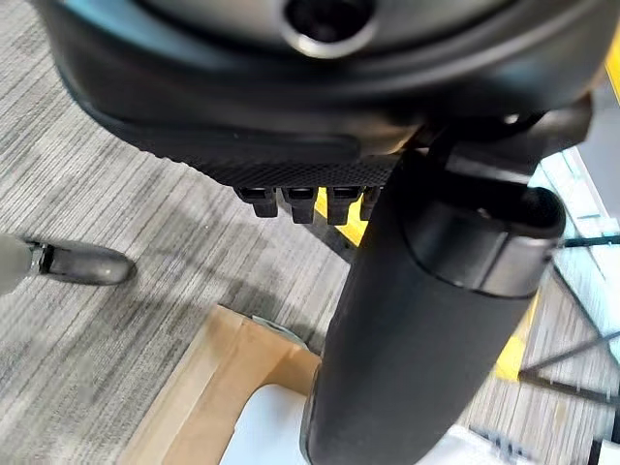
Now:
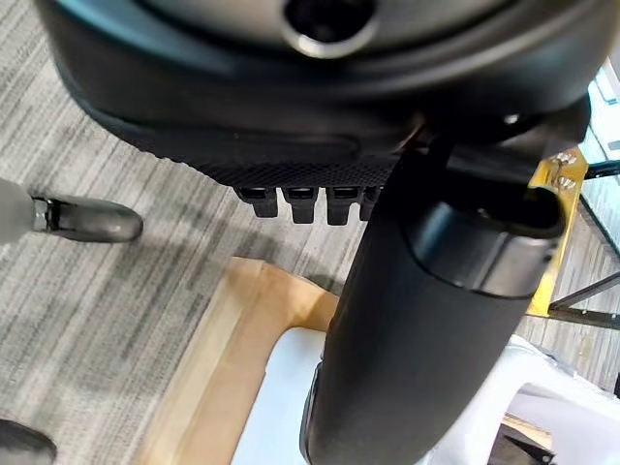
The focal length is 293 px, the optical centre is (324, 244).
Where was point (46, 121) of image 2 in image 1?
[53, 168]
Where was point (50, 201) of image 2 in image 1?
[45, 245]
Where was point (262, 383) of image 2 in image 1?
[230, 440]
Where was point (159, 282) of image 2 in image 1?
[140, 326]
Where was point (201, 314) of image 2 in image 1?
[177, 359]
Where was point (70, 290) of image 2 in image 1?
[50, 329]
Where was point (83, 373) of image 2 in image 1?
[49, 415]
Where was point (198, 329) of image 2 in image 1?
[172, 377]
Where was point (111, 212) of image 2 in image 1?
[103, 257]
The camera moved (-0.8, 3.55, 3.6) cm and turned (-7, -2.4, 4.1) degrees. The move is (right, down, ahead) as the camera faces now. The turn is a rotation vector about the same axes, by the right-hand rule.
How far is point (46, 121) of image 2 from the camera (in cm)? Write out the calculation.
In image 1: (53, 168)
Lens distortion: small
With the camera's turn undone = (53, 168) rotated by (7, 2.4, -4.1) degrees = (60, 152)
Parallax in y = 152 − 121 = 31 px
Pixels from centre = 152 − 244 = -92 px
Depth = (focal length × move down − pixels from centre × move ahead) ÷ parallax = (293 × 3.55 − (-92) × 3.6) ÷ 31 = (1040.15 − (-331.2)) ÷ 31 = 1371.35 ÷ 31 = 44.2 cm
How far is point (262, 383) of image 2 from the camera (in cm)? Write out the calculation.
In image 1: (230, 440)
Lens distortion: small
With the camera's turn undone = (230, 440) rotated by (7, 2.4, -4.1) degrees = (261, 395)
Parallax in y = 395 − 383 = 12 px
Pixels from centre = 395 − 244 = 151 px
Depth = (focal length × move down − pixels from centre × move ahead) ÷ parallax = (293 × 3.55 − 151 × 3.6) ÷ 12 = (1040.15 − 543.6) ÷ 12 = 496.55 ÷ 12 = 41.4 cm
